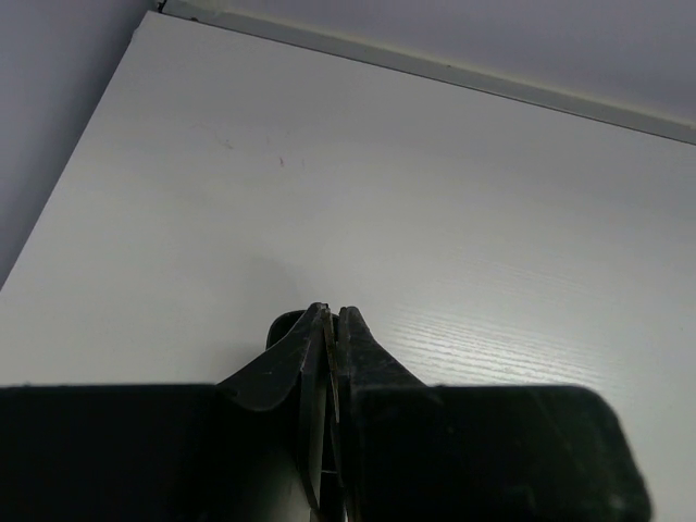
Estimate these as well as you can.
Looking at this photo, what's the depth of pixel column 620, row 106, in cm? Just the number.
46.7
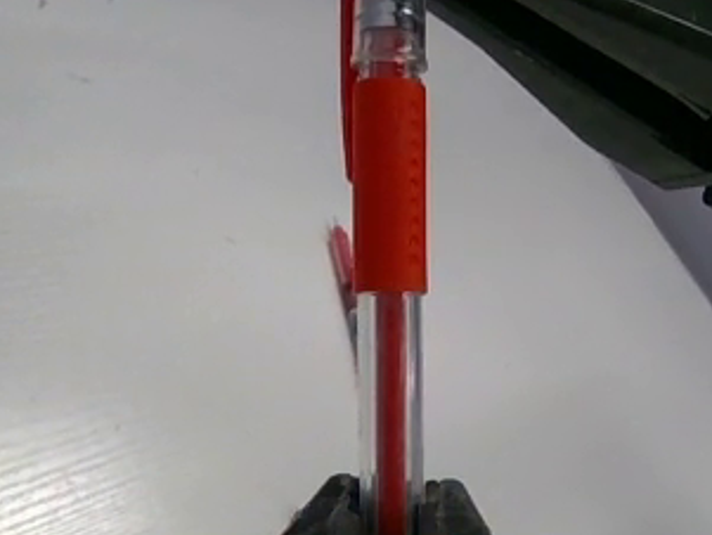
Looking at this photo, what's the depth of pixel column 663, row 498, in cm? Just the number.
54.2
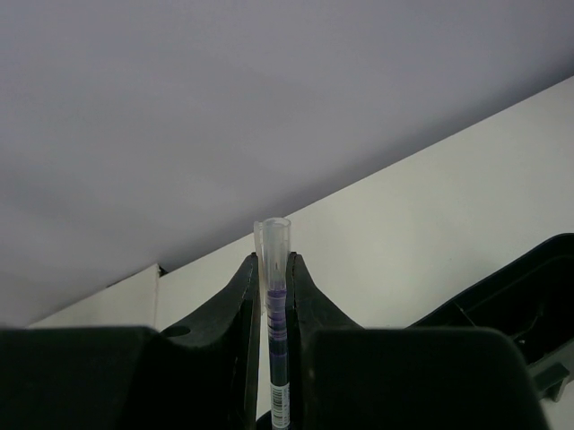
Looking at this photo, what's the depth of pixel column 505, row 84, in cm? Just the number.
43.5
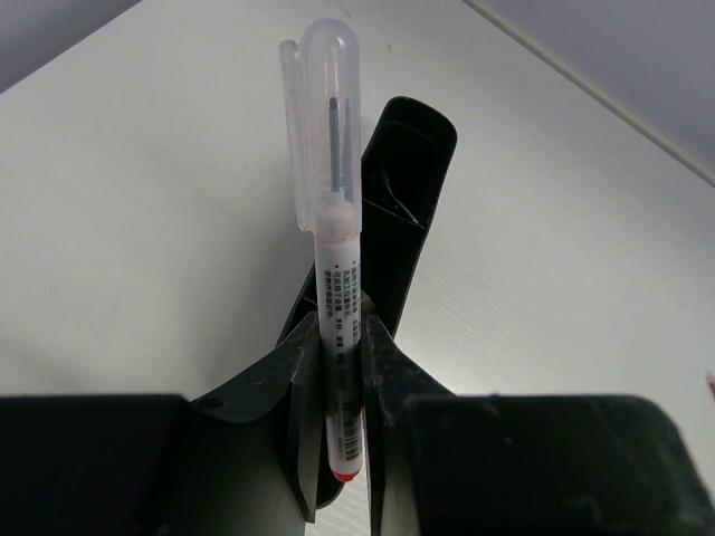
Looking at this photo, what's the depth of pixel column 89, row 313, in cm? Just the number.
26.6
